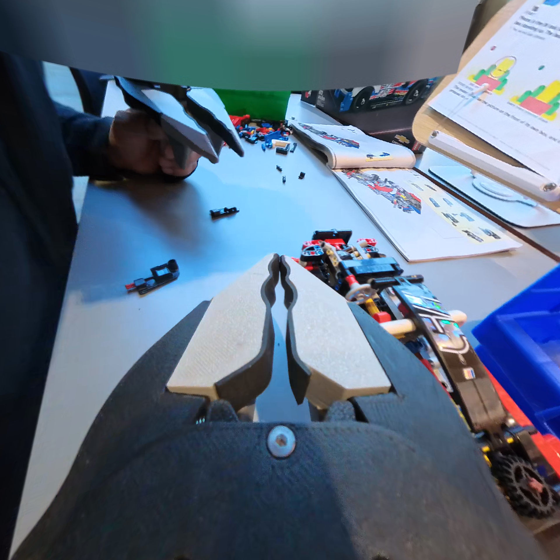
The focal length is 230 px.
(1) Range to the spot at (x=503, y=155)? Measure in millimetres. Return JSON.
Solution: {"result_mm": 362}
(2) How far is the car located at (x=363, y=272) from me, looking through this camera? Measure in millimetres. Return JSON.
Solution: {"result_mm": 187}
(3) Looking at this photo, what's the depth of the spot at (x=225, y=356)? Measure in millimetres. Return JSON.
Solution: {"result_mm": 73}
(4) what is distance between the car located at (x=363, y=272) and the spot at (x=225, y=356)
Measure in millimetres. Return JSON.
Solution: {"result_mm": 145}
